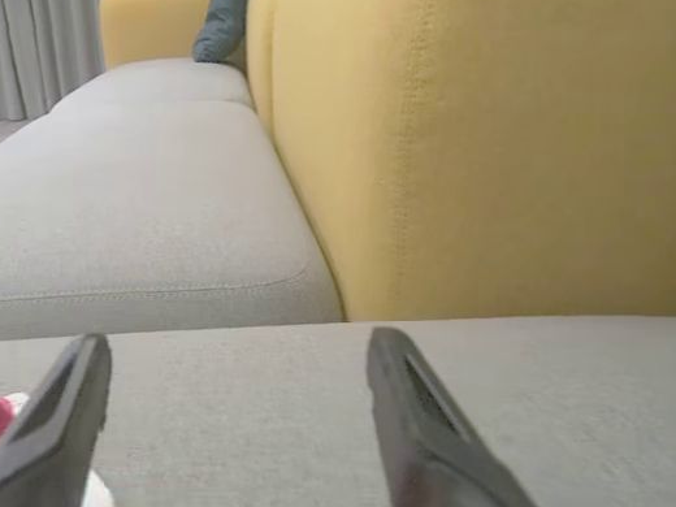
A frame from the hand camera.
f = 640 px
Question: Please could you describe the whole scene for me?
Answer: The view looks along a sofa with pale grey seat cushions and yellow upholstered backs. A blue-grey pillow rests at the far end near a grey curtain, and two dark gripper fingers reach in from the bottom. A small part of a white and pinkish-red item shows at the lower left.

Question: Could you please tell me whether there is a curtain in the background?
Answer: Yes, a grey curtain hangs in the upper left corner.

Question: Which is more close to camera, the dark teal pillow seen at (225, 4) or the rounded mustard-yellow upholstered backrest seen at (515, 94)?
Answer: the rounded mustard-yellow upholstered backrest

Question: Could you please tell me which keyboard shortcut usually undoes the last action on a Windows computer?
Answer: Ctrl + Z

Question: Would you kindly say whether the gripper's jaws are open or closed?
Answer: Open, with nothing between them

Question: Depth of the point at (514, 434) from the viewer? A rough figure will do.
Answer: 331 mm

